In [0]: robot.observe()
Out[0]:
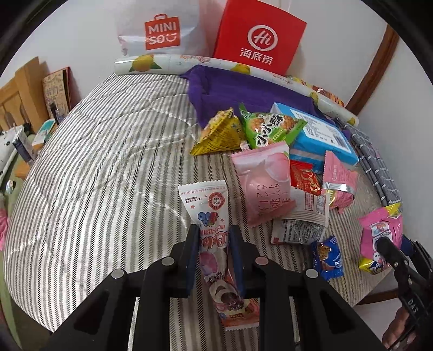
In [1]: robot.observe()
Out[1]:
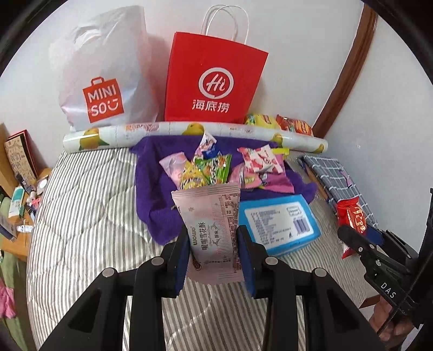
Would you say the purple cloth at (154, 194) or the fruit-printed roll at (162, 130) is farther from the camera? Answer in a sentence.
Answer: Looking at the purple cloth at (154, 194) and the fruit-printed roll at (162, 130), the one further back is the fruit-printed roll.
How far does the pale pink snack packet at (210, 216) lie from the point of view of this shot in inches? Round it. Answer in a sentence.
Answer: The pale pink snack packet at (210, 216) sits 4 inches from the camera.
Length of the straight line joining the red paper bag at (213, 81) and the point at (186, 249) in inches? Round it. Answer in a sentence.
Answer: The estimated distance from the point at (186, 249) to the red paper bag at (213, 81) is 15 inches.
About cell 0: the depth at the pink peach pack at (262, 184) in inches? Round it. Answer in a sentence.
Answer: The camera is separated from the pink peach pack at (262, 184) by 5 inches.
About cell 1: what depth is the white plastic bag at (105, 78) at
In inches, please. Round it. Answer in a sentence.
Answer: The depth of the white plastic bag at (105, 78) is 9 inches.
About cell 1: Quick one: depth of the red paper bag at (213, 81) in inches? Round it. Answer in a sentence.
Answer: From the look of it, the red paper bag at (213, 81) is 13 inches from the camera.
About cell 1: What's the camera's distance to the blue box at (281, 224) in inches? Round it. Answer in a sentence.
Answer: Relative to the camera, the blue box at (281, 224) sits at a depth of 9 inches.
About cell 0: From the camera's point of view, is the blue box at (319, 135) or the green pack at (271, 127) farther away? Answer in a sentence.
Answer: Of the green pack at (271, 127) and the blue box at (319, 135), the one with the larger depth is the blue box.
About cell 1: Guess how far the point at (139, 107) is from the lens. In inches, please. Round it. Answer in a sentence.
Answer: The point at (139, 107) appears at a camera distance of 13 inches.
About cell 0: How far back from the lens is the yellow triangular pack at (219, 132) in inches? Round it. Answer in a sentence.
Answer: The distance from the camera to the yellow triangular pack at (219, 132) is 7 inches.
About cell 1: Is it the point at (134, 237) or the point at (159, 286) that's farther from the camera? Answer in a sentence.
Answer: Between the point at (134, 237) and the point at (159, 286), the greater distance from the camera belongs to the point at (134, 237).
